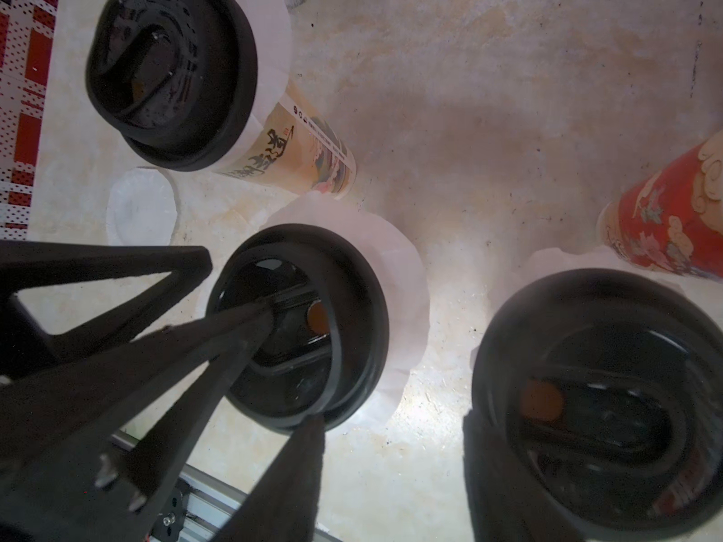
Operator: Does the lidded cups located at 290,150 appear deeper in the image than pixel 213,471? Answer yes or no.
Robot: No.
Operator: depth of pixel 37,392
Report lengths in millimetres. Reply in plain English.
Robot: Pixel 37,392 sits 74 mm from the camera.
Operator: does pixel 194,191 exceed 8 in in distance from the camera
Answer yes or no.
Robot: Yes.
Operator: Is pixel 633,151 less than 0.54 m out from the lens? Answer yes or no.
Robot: Yes.
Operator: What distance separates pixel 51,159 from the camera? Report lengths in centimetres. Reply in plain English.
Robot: The estimated depth of pixel 51,159 from the camera is 47.4 cm.
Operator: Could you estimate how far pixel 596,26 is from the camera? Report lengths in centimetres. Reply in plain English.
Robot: Looking through the camera, pixel 596,26 is about 24.2 cm away.
